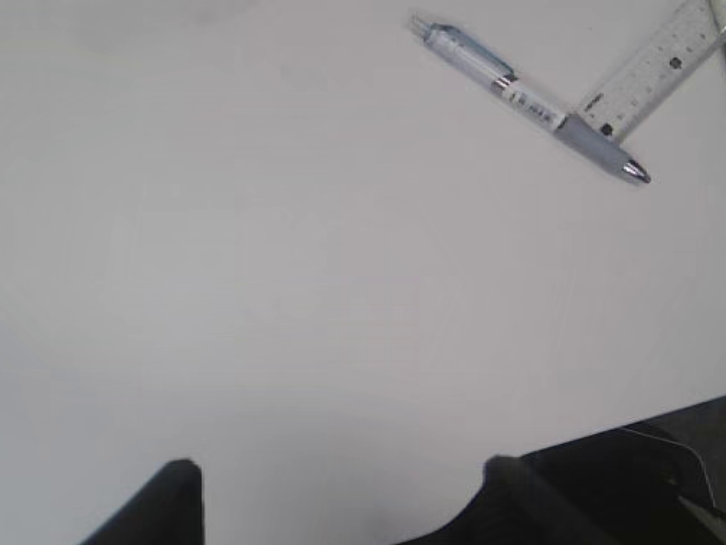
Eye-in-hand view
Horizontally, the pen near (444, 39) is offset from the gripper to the right.
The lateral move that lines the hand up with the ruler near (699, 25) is 192 mm to the right.
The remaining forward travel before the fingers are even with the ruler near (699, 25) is 310 mm.
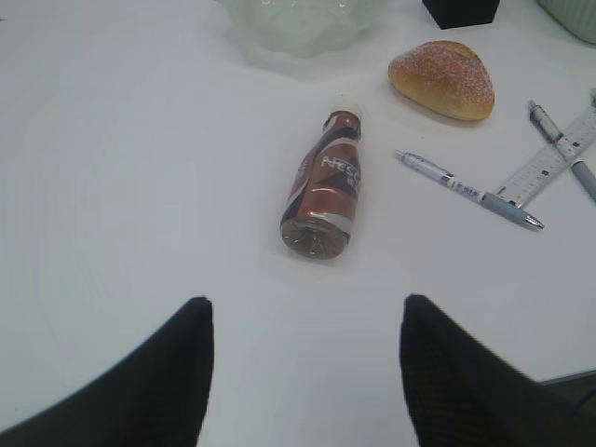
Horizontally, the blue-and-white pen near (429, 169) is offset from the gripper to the right.
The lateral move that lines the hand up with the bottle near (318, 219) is 11 mm to the right.
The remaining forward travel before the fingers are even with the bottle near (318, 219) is 224 mm.
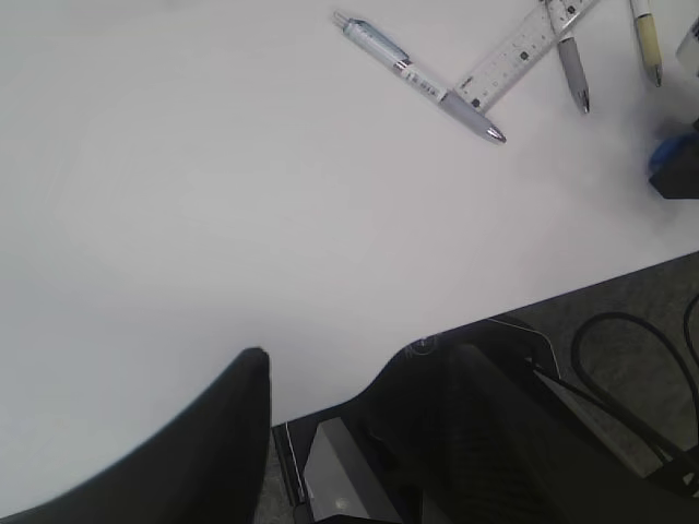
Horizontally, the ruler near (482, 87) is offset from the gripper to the right.
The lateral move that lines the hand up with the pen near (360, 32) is 3 mm to the right.
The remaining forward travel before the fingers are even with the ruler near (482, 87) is 305 mm.
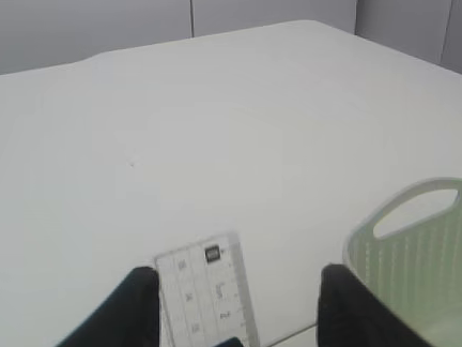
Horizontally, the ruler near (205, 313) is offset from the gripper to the left.
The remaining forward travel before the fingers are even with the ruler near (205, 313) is 39 mm.
